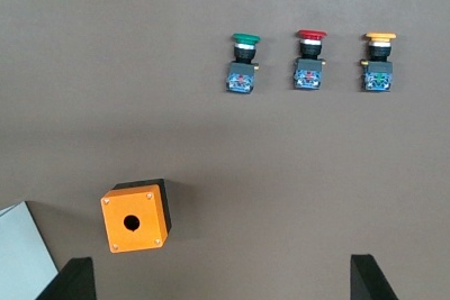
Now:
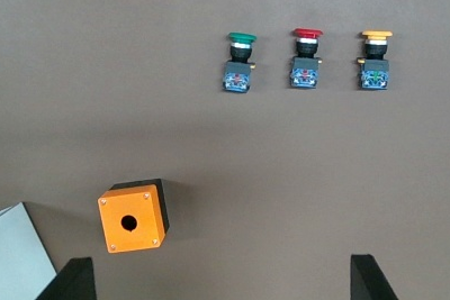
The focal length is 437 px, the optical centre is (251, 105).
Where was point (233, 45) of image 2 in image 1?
[237, 46]
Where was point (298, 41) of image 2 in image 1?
[302, 42]
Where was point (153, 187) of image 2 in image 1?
[156, 187]
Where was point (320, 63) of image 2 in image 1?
[323, 64]
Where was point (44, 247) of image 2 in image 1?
[46, 246]
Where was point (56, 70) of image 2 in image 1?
[60, 69]
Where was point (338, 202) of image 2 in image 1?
[340, 204]
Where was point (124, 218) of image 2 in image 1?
[126, 218]
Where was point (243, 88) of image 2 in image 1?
[247, 89]
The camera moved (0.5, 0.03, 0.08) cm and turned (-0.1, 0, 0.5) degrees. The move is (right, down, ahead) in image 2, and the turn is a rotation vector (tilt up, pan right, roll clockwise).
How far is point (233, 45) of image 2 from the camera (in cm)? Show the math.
In image 1: (237, 46)
Lens distortion: small
Without the rotation = (237, 46) rotated by (0.1, 0, -0.5) degrees = (236, 45)
Parallax in x = 236 - 233 = 3 px, too small to triangulate
Depth by eye ≈ 57.7 cm
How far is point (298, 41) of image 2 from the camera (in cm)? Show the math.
In image 1: (302, 42)
Lens distortion: small
Without the rotation = (302, 42) rotated by (0.1, 0, -0.5) degrees = (301, 41)
Parallax in x = 301 - 298 = 3 px, too small to triangulate
Depth by eye ≈ 57.5 cm
